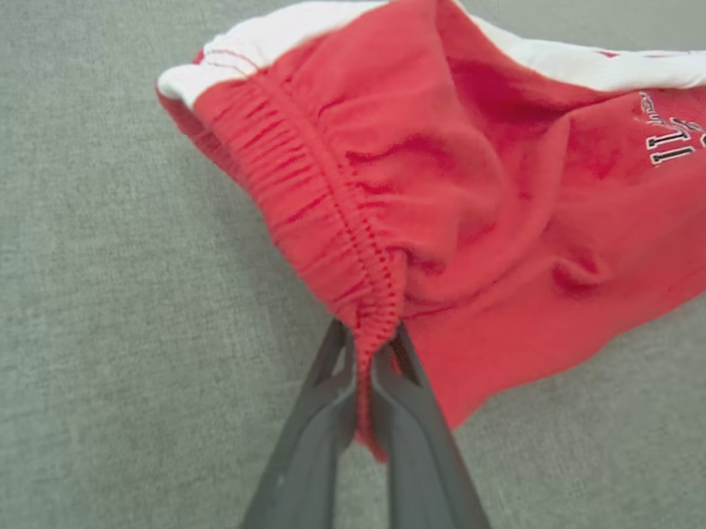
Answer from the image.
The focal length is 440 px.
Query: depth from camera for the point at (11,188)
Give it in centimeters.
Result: Estimated at 13.5 centimeters.
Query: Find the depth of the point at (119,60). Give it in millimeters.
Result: It's 171 millimeters away.
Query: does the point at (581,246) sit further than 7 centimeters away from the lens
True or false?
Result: true
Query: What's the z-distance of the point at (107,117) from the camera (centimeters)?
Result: Somewhere near 15.5 centimeters.
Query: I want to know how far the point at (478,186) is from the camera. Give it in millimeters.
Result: It's 111 millimeters away.
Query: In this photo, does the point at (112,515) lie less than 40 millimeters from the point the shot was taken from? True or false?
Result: false
